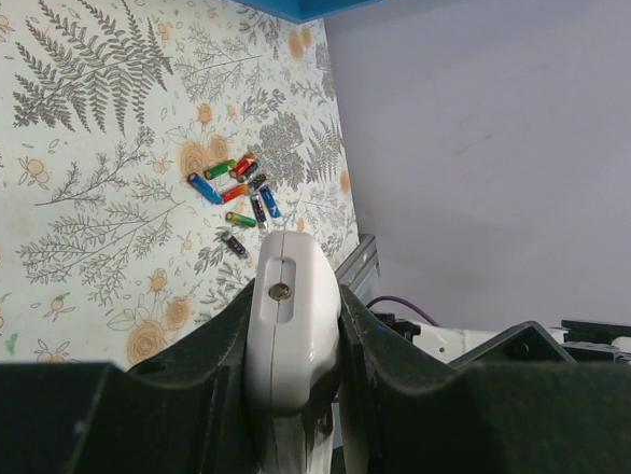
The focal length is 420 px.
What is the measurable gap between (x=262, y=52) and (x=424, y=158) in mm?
349

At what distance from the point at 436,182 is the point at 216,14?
1.507 feet

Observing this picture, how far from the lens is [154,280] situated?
360 mm

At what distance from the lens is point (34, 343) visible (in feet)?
0.89

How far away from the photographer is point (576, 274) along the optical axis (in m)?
0.70

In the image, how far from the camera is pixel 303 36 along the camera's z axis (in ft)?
1.99

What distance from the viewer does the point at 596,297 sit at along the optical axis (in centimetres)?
70.4

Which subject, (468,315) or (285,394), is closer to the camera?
(285,394)

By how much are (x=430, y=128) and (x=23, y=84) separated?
592 mm

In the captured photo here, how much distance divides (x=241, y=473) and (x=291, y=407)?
0.02 m

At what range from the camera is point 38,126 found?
274 mm

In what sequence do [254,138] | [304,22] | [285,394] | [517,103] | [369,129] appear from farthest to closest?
1. [369,129]
2. [517,103]
3. [304,22]
4. [254,138]
5. [285,394]

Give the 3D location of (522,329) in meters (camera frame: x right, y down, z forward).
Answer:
(0.100, 0.044, 0.204)

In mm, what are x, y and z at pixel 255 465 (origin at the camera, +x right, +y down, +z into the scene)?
(-15, 58, 106)

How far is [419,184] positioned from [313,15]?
0.34m

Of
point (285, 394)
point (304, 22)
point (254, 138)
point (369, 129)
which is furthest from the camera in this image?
point (369, 129)

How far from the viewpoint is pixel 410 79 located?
69.5 centimetres

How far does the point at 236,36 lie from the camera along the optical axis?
0.47 meters

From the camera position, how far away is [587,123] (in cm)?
61.6

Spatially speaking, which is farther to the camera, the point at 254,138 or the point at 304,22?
the point at 304,22

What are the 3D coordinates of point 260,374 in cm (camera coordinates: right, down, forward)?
(-1.2, 2.9, 9.0)

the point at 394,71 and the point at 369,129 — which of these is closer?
the point at 394,71

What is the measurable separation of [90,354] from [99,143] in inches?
6.23
